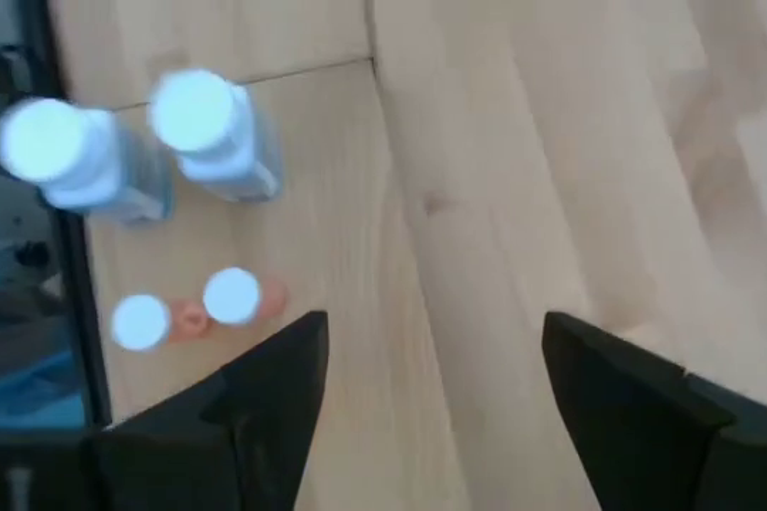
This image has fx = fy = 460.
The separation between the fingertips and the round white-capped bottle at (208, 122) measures one hundred fifty-six millimetres.
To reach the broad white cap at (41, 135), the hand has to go left.
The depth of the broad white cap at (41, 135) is two hundred five millimetres.
